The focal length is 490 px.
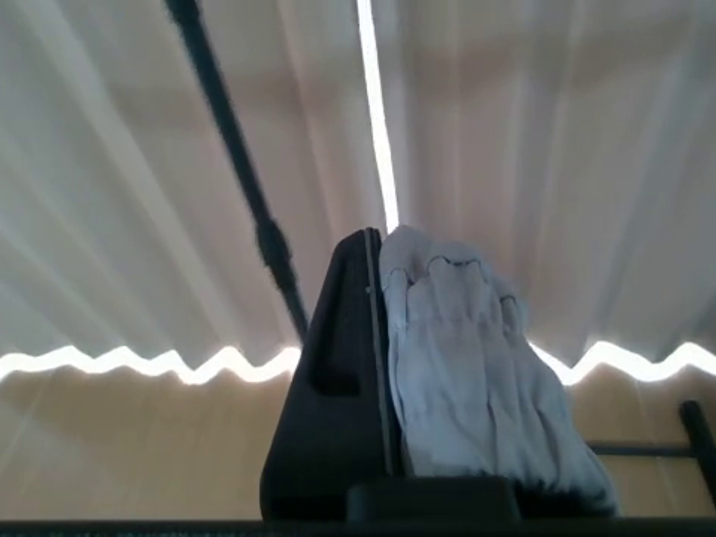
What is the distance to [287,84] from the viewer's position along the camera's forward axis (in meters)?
0.69

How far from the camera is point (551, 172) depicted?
769 mm

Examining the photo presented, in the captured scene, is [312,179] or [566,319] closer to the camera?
[312,179]

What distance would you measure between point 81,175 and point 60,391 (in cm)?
82.0

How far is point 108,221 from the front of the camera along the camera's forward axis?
3.044ft

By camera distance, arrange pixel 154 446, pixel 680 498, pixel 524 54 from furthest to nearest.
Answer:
pixel 154 446 → pixel 680 498 → pixel 524 54

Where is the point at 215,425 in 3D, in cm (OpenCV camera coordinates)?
(-36.6, 39.9, 123.4)

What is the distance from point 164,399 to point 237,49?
98.6 cm

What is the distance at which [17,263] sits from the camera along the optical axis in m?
1.04

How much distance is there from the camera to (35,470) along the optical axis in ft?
4.03

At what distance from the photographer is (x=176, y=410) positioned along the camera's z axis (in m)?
1.27

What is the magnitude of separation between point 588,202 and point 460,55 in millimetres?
326

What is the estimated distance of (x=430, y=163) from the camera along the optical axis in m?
0.77

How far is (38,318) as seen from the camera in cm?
123.3

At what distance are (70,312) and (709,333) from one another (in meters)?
1.46

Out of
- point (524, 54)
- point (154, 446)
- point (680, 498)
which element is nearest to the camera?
point (524, 54)

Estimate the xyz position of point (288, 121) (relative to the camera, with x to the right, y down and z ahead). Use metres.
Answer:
(-0.107, -0.224, 0.737)

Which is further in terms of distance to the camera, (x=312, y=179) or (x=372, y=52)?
(x=312, y=179)

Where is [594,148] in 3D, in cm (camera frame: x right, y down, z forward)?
(34.3, -17.6, 72.0)

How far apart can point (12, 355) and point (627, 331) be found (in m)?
1.66

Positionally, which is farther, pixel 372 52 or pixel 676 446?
pixel 676 446

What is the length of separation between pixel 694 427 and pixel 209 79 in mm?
1171

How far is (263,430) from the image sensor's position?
1210 millimetres
